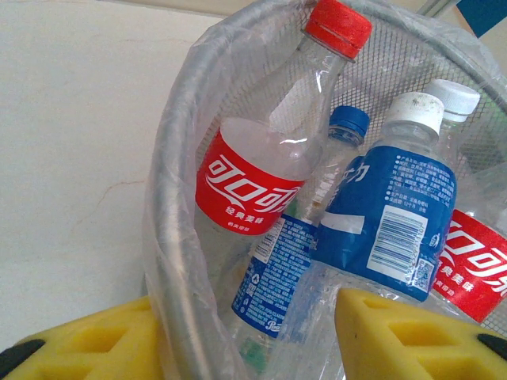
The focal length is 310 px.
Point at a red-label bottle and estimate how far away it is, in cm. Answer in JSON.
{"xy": [253, 182], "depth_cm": 17.0}
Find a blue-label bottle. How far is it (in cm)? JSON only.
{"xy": [392, 218], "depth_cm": 15.6}
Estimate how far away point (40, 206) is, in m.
0.315
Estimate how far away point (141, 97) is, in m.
0.414
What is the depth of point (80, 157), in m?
0.351
